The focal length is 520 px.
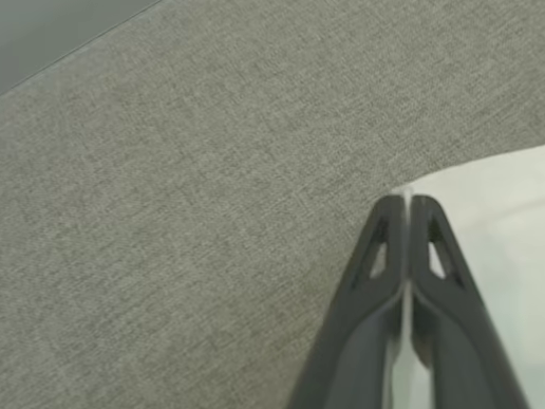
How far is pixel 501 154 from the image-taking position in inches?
5.79

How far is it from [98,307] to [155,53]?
92 millimetres

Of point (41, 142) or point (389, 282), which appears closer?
point (389, 282)

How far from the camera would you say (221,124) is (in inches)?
6.96

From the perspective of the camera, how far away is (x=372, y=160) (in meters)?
0.159

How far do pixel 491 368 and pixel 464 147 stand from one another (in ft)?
0.329

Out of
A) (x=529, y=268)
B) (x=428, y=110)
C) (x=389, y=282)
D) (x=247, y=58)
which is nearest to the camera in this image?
(x=389, y=282)

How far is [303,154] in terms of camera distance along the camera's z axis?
16.5cm

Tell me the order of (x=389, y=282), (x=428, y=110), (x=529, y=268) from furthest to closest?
(x=428, y=110)
(x=529, y=268)
(x=389, y=282)

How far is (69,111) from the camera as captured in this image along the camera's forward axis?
197 millimetres

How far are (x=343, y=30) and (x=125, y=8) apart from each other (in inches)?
16.05

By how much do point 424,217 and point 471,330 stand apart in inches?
1.14

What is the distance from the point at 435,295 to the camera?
3.13 inches

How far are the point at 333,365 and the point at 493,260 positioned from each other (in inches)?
3.47

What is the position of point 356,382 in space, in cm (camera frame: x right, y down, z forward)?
(1.1, 2.4, 6.9)

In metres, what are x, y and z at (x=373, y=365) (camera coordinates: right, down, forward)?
(0.014, 0.023, 0.072)

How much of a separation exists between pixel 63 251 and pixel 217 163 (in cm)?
5.2

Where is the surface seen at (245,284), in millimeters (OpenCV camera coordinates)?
(-7, 23, 155)

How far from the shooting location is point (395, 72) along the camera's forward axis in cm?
16.8

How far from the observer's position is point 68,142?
0.191 m

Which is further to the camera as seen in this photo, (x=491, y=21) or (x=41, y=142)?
(x=41, y=142)

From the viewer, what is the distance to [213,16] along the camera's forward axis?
0.656 feet
